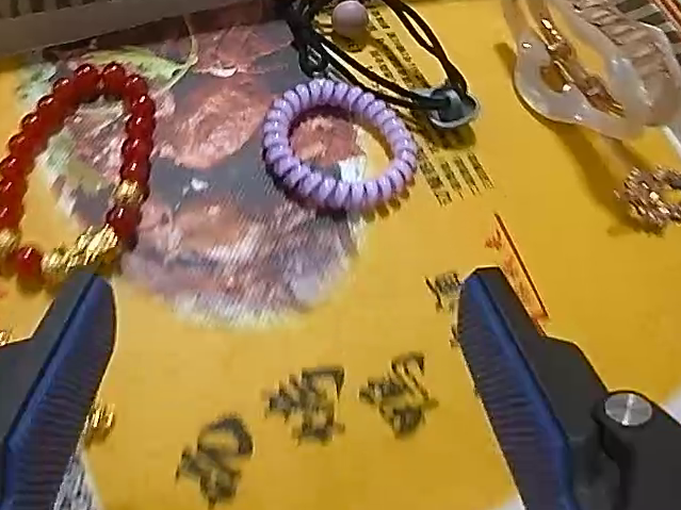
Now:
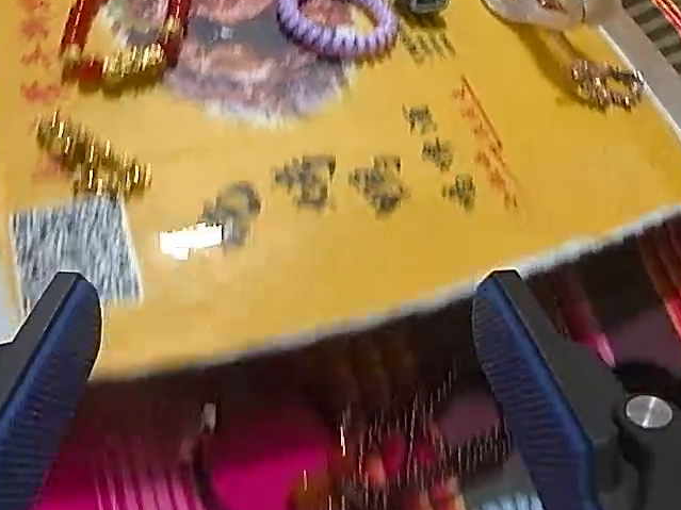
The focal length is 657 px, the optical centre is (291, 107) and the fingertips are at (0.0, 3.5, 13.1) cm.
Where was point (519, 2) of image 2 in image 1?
[563, 96]
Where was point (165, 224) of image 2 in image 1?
[136, 476]
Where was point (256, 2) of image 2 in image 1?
[236, 129]
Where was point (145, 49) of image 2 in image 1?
[93, 233]
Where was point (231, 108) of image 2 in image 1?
[209, 303]
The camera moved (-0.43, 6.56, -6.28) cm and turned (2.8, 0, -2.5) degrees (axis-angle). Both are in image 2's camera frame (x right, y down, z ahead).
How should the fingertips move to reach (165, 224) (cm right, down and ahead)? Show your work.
Match in image 1: (136, 476)
Lens distortion: too large to triangulate
Estimated depth: about 20.9 cm
Right of the camera = (x - centre x) * depth / focal length = (165 - 291) * 20.9 / 657 = -4.0 cm
Down from the camera = (y - centre y) * depth / focal length = (224 - 107) * 20.9 / 657 = 3.7 cm
From the fingertips = (right, down, depth) - fingertips = (-4.0, 3.7, 20.9) - (0.0, 3.5, 13.1) = (-4.0, 0.2, 7.8) cm
If I closed now, would that point be between the fingertips? no
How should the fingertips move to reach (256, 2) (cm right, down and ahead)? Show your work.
Match in image 1: (236, 129)
Lens distortion: small
With the camera's turn undone = (236, 129) rotated by (-2.8, 0, 2.5) degrees = (234, 159)
Shift in y = 159 - 2 = 157 px
Pixels from centre = 159 - 107 = 52 px
Depth = (focal length * move down - pixels from centre * move ahead) / shift = (657 * 6.56 - 52 * (-6.28)) / 157 = (4309.92 - (-326.56)) / 157 = 4636.48 / 157 = 29.5 cm
Right of the camera = (x - centre x) * depth / focal length = (256 - 291) * 29.5 / 657 = -1.6 cm
Down from the camera = (y - centre y) * depth / focal length = (2 - 107) * 29.5 / 657 = -4.7 cm
From the fingertips = (right, down, depth) - fingertips = (-1.6, -4.7, 29.5) - (0.0, 3.5, 13.1) = (-1.6, -8.2, 16.4) cm
If I closed now, would that point be between the fingertips? no
